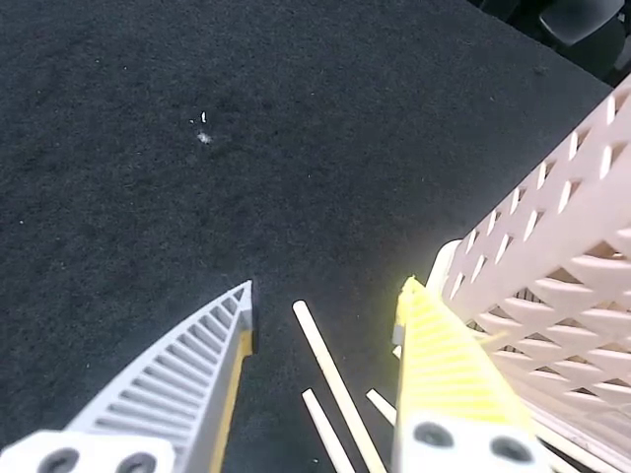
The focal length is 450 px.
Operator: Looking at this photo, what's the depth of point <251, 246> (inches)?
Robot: 8.1 inches
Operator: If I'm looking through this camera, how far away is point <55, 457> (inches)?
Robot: 2.6 inches
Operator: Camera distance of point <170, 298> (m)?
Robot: 0.184 metres
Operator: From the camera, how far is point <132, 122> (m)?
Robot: 0.223 metres
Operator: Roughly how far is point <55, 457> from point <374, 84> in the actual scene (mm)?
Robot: 267 millimetres
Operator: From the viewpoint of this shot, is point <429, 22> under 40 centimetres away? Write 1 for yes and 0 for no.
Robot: 1
